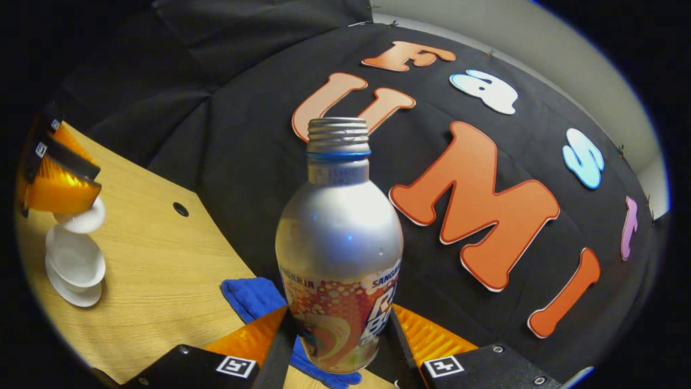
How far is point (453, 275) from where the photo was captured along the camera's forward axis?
39.2 cm

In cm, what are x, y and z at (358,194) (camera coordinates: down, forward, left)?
(0.0, 8.2, -0.5)

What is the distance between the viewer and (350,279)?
0.075m

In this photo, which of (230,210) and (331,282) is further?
(230,210)

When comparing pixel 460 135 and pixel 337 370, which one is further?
pixel 460 135

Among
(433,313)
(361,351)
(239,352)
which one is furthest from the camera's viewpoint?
(433,313)

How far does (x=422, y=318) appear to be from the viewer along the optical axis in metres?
0.106

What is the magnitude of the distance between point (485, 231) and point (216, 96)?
887 mm

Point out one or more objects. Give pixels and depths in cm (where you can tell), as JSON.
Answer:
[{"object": "lid", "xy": [85, 220]}, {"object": "bottle", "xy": [339, 255], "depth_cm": 7.4}, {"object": "open white teacup", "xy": [75, 257]}, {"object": "cloth", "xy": [255, 300]}]

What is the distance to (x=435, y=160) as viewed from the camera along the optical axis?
46.9 cm

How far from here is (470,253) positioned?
389 millimetres

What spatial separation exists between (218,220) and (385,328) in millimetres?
577

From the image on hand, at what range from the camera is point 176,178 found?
0.551 metres

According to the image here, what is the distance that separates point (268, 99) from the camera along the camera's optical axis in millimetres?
573

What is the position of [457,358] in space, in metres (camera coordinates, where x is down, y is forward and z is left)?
(0.073, 0.057, -0.047)

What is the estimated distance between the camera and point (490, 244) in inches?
15.26

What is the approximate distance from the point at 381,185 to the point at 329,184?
1.309 feet

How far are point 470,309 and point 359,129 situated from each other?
49.1cm
